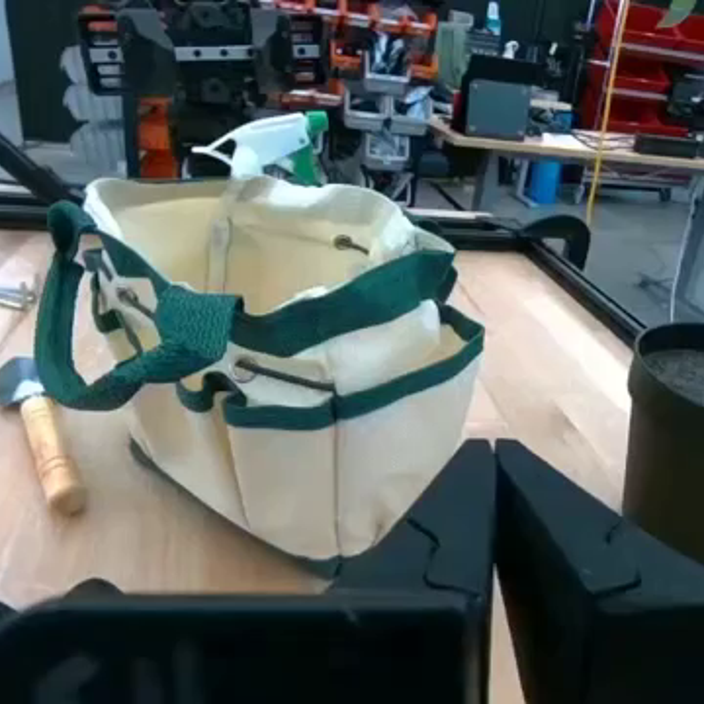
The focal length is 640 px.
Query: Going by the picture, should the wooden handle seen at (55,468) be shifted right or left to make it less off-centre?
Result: right
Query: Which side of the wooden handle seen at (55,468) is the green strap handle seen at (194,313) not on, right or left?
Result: left
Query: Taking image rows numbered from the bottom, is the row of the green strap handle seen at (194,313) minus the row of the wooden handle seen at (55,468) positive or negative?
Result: positive
